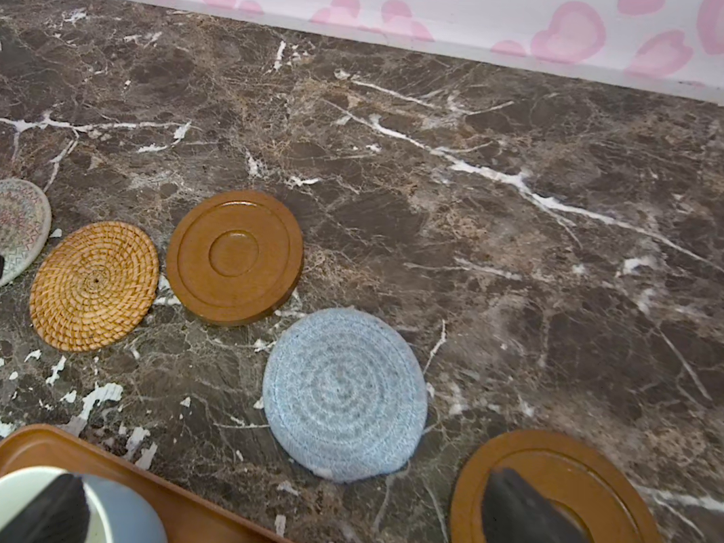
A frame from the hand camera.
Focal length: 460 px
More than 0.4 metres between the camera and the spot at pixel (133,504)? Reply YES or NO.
NO
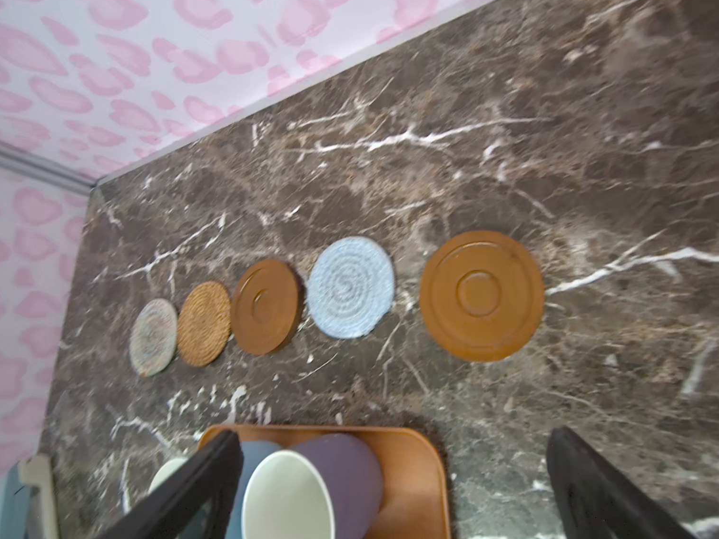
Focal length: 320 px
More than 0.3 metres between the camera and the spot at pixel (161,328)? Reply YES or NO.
YES
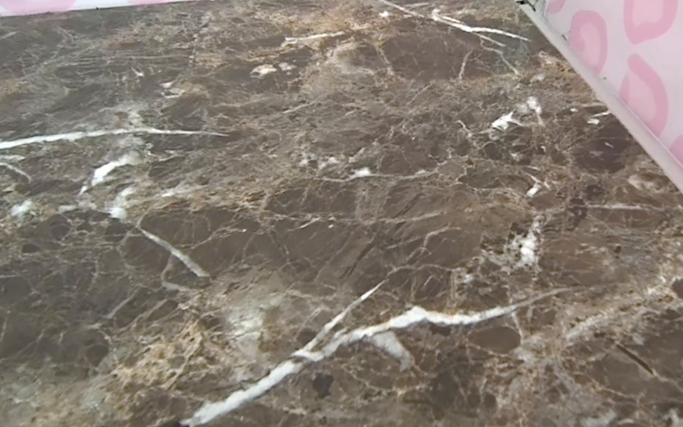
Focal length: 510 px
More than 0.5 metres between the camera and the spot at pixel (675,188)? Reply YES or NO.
NO
